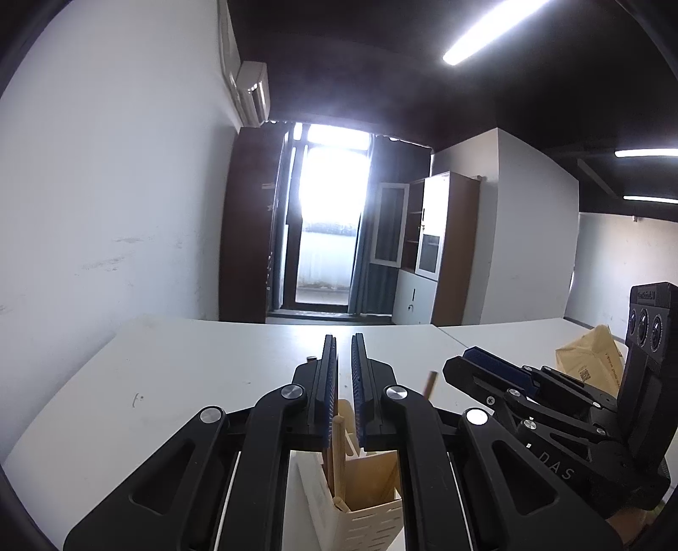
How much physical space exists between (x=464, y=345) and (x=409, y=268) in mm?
1993

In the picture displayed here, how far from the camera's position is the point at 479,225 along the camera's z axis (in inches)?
85.31

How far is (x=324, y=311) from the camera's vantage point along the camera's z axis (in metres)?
3.186

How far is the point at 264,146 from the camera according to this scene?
183.9 centimetres

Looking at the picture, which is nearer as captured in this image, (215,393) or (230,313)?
(215,393)

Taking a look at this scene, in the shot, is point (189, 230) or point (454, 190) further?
point (454, 190)

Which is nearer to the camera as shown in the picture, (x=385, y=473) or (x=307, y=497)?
(x=385, y=473)

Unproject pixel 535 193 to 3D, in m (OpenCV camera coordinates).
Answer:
(1.913, -0.876, 1.969)

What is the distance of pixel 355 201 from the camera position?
10.212 ft

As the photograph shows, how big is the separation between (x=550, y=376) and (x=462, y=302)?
93.92 inches

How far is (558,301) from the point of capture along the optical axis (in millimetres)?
2293

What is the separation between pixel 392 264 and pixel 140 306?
2584mm

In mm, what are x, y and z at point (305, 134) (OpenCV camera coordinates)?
(-471, -1805, 2826)

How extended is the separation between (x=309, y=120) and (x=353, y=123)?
50.8 centimetres

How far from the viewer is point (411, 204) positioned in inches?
107.52

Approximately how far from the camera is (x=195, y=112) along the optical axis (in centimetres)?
96.3

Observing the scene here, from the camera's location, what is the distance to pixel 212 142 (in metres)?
1.337
